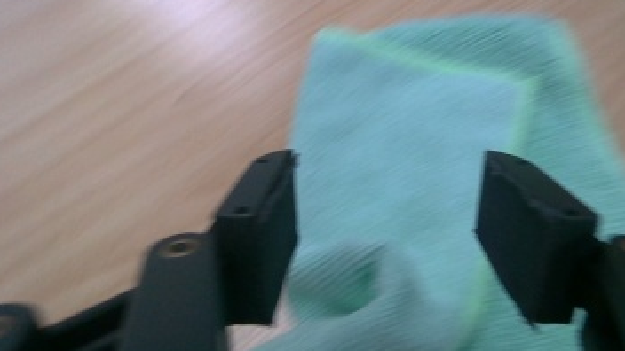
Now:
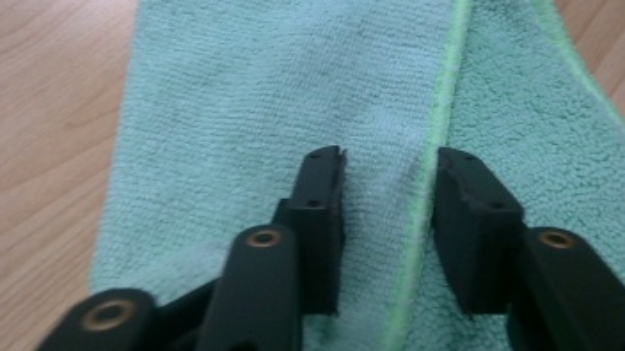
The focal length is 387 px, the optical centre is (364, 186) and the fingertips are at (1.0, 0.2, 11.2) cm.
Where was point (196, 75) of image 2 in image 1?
[338, 130]
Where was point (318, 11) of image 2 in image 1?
[424, 94]
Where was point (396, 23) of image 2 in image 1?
[479, 107]
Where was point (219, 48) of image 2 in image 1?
[355, 114]
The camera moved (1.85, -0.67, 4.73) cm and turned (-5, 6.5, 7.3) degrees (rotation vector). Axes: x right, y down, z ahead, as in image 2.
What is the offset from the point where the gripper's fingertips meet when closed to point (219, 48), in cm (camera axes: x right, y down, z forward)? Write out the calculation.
Match in image 1: (355, 114)
Lens distortion: small
Corrected for the turn = (355, 114) rotated by (5, -6.5, -7.3) degrees = (299, 82)
Shift in x = 299 - 219 = 80 px
Pixels from centre = 299 - 364 = -65 px
Depth = (focal length * move right - pixels from centre * move ahead) / shift = (387 * 1.85 - (-65) * 4.73) / 80 = (715.95 - (-307.45)) / 80 = 1023.4 / 80 = 12.8 cm
Right of the camera = (x - centre x) * depth / focal length = (219 - 364) * 12.8 / 387 = -4.8 cm
Down from the camera = (y - centre y) * depth / focal length = (48 - 186) * 12.8 / 387 = -4.6 cm
From the fingertips = (right, down, depth) - fingertips = (-4.8, -4.6, 12.8) - (1.0, 0.2, 11.2) = (-5.8, -4.8, 1.6) cm
Is that point where the fingertips would close? no
